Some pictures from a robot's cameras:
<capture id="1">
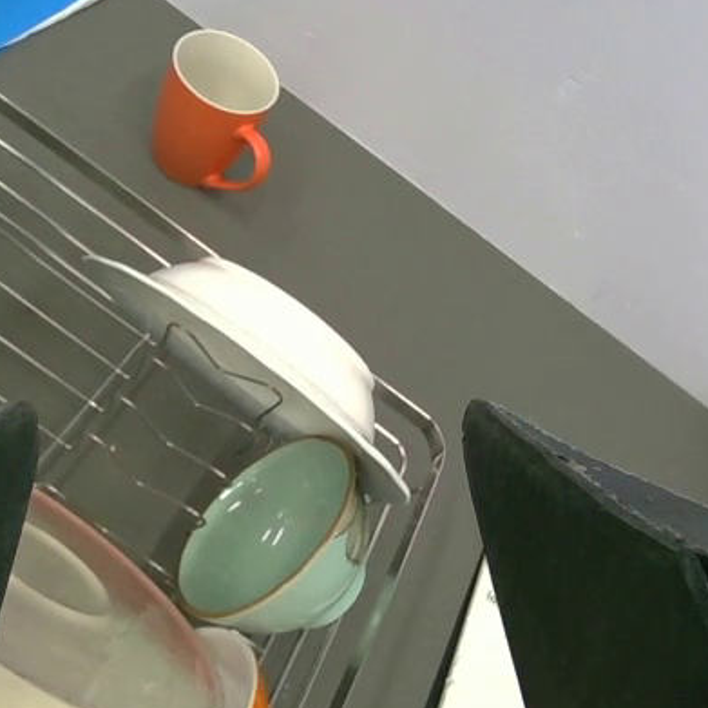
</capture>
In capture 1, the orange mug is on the left.
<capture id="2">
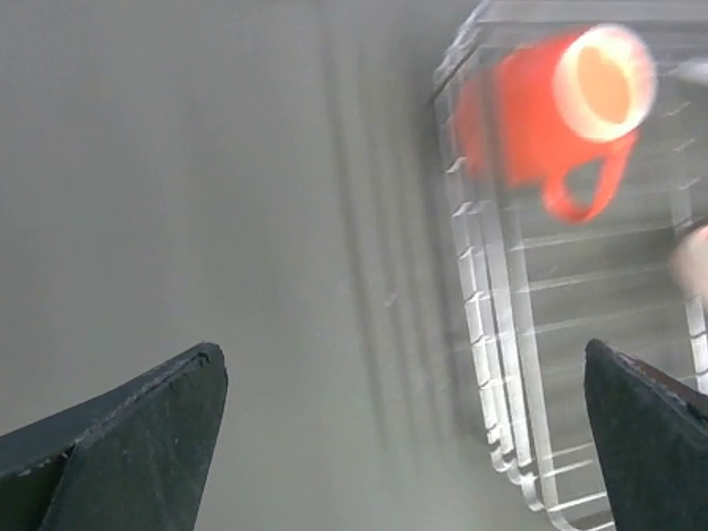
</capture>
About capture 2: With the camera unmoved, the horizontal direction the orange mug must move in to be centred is left.
